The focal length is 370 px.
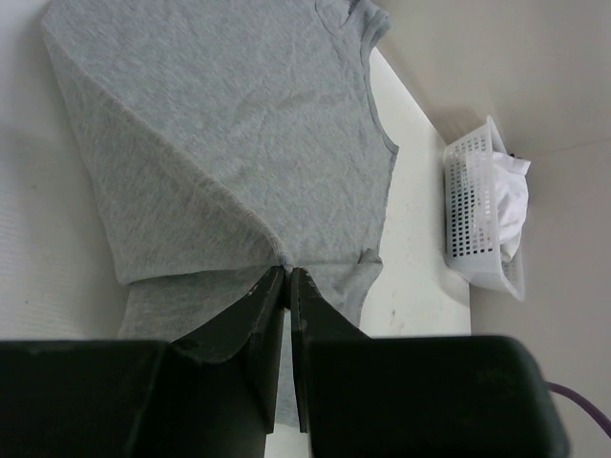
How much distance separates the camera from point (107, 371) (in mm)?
32

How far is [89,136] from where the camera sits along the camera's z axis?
225 millimetres

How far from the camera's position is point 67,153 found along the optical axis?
226 mm

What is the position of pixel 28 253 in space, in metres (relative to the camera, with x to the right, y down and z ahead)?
(-0.150, 0.010, 0.204)

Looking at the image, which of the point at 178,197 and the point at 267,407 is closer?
the point at 267,407

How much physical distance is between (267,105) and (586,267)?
0.766 metres

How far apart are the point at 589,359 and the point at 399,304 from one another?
463 mm

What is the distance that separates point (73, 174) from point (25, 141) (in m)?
0.029

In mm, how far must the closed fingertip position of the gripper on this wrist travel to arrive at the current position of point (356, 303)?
307

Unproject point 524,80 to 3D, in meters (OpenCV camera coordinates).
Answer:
(0.421, -0.286, 0.685)

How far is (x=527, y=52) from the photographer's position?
630 millimetres

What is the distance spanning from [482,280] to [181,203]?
70.3cm

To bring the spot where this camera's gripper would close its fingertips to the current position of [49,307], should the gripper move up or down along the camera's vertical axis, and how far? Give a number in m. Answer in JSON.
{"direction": "down", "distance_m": 0.025}

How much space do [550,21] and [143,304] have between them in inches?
27.73

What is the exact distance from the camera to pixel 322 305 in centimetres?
10.0

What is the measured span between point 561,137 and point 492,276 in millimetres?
394

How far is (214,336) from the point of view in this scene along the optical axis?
80 millimetres

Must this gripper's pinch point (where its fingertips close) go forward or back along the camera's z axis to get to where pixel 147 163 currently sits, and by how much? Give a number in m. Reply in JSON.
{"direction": "forward", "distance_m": 0.074}

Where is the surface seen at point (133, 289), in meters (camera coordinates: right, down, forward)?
(-0.101, 0.034, 0.226)

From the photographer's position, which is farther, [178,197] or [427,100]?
[427,100]

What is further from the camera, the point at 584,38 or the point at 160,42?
the point at 584,38

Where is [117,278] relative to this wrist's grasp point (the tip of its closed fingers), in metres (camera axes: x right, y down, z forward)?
(-0.104, 0.010, 0.073)

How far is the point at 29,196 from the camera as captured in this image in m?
0.208

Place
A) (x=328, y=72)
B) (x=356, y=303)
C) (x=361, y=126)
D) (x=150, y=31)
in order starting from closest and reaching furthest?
(x=150, y=31), (x=356, y=303), (x=328, y=72), (x=361, y=126)

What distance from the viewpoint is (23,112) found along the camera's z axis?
0.691ft

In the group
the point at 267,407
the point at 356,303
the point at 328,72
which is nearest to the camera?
the point at 267,407

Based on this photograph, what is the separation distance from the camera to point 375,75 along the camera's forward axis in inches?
23.19
